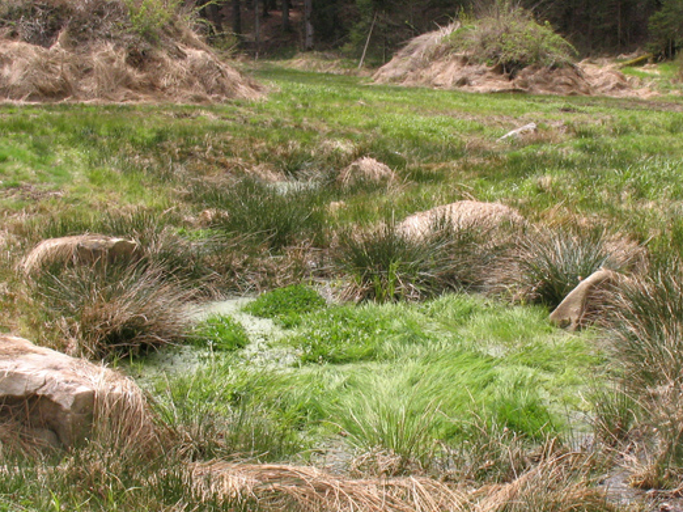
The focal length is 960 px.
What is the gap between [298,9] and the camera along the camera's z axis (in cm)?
5997

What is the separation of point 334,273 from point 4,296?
2.85 meters

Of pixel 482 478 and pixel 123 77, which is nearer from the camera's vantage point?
pixel 482 478

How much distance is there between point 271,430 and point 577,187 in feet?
22.8

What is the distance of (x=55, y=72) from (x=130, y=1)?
305 cm

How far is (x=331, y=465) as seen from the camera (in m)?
5.17

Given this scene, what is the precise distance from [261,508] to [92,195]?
291 inches

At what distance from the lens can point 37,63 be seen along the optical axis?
1906 cm

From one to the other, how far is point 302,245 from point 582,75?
71.9ft

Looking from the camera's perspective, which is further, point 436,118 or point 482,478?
point 436,118

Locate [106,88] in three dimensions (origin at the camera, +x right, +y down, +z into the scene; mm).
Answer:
(-4588, -3288, 19484)

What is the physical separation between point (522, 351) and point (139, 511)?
3392 millimetres

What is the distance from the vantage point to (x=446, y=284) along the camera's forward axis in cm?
837

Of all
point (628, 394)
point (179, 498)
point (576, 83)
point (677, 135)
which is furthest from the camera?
point (576, 83)

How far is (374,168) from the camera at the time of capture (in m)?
12.6

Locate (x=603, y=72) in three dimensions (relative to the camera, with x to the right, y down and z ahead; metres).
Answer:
(8.34, -5.82, 30.14)

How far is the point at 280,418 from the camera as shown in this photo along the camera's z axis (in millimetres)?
5686

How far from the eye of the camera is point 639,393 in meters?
5.67

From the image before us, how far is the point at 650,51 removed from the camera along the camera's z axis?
40.6 m

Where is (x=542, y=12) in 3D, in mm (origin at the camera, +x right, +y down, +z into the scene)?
(9465, -11441, 44906)

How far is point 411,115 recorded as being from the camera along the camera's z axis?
1905 centimetres

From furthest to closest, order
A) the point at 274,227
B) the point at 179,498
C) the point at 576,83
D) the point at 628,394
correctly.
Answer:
the point at 576,83, the point at 274,227, the point at 628,394, the point at 179,498
